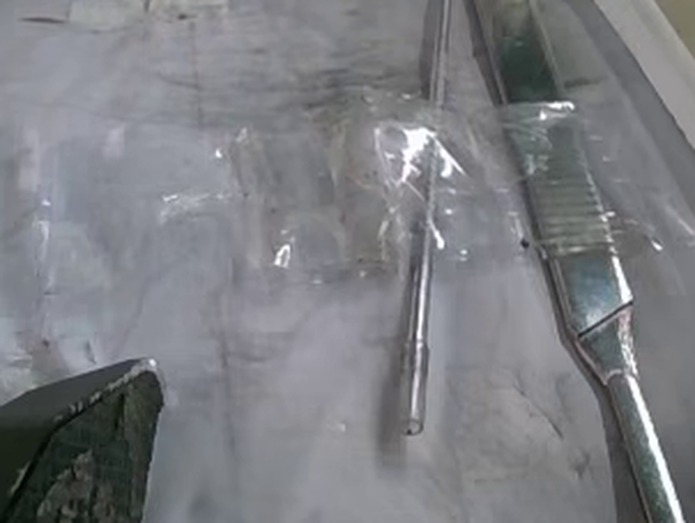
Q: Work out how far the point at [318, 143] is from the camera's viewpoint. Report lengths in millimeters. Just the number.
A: 131
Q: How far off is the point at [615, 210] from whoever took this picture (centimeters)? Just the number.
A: 12.1
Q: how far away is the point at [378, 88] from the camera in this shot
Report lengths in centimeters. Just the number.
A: 14.0
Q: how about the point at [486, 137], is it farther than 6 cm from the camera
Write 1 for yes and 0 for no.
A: 1
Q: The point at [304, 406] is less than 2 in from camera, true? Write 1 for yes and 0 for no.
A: 0
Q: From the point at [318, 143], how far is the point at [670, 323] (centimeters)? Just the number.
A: 5.4
